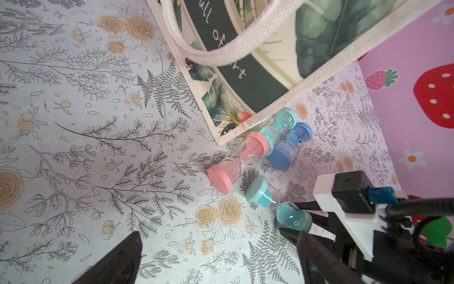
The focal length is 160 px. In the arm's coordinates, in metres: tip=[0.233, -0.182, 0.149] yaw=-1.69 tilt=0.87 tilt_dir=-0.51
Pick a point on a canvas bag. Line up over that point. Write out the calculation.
Canvas bag: pixel (243, 79)
Spot straight below the gripper: (178, 217)
Offset right in the image ≈ 0.046 m
Offset up in the image ≈ 0.151 m
Image right, in the arm's axes = (cos(yaw), sin(yaw)) = (cos(-1.69), sin(-1.69)) = (-0.119, -0.993)
Image up, in the arm's axes = (-sin(yaw), cos(yaw)) = (0.993, -0.119)
Move = offset right × image right + offset up × image up = 0.046 × (-0.119, -0.993) + 0.151 × (0.993, -0.119) = (0.144, -0.064) m
Goal = tip + move = (0.233, -0.182) + (0.144, -0.064) = (0.377, -0.246) m
Length of the move = √(0.144² + (-0.064)²) = 0.158 m
Lined up before moving (within 0.02 m)? 0.158 ≥ 0.02, so no
